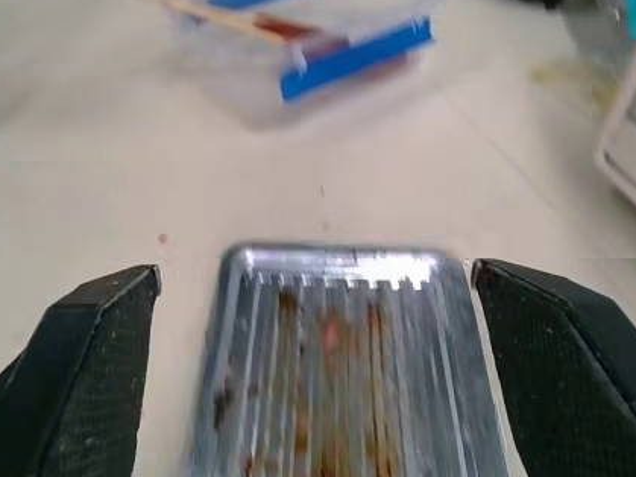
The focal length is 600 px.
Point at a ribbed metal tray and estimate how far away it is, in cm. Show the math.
Location: (346, 476)
Opposite edges: (196, 422), (498, 422)
Size in the image = 498 - 196 = 302 px
Actual size ~ 14.0 cm
Distance from the camera = focal length * actual size / size in the image = 600 * 14.0 / 302 = 27.8 cm
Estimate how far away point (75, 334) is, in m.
0.071
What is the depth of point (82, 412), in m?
0.066
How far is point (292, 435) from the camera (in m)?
0.272
